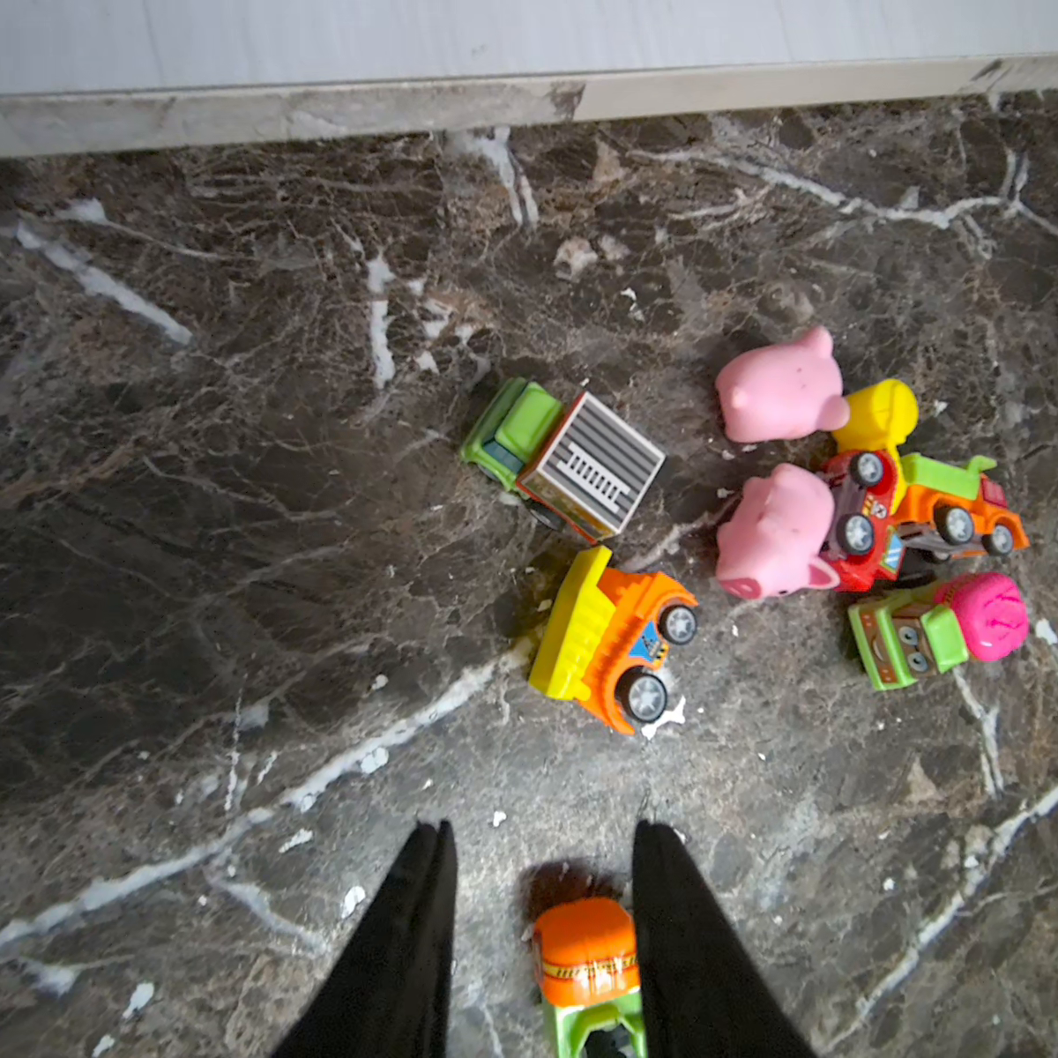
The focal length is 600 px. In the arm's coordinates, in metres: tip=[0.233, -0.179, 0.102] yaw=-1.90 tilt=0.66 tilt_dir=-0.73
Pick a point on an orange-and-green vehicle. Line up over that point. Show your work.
Orange-and-green vehicle: pixel (589, 961)
Going straight down, the gripper lands at: (458, 729)
Offset right in the picture ≈ 0.034 m
Offset up in the picture ≈ -0.055 m
Picture right, in the arm's axes = (cos(yaw), sin(yaw)) = (cos(-1.90), sin(-1.90)) = (-0.323, -0.946)
Picture up, in the arm's axes = (-sin(yaw), cos(yaw)) = (0.946, -0.323)
Move = offset right × picture right + offset up × picture up = 0.034 × (-0.323, -0.946) + (-0.055) × (0.946, -0.323) = (-0.063, -0.014) m
Goal = tip + move = (0.233, -0.179) + (-0.063, -0.014) = (0.170, -0.193) m
Distance to move = √((-0.063)² + (-0.014)²) = 0.065 m
Lined up before the move (within 0.02 m)? 0.065 ≥ 0.02, so no
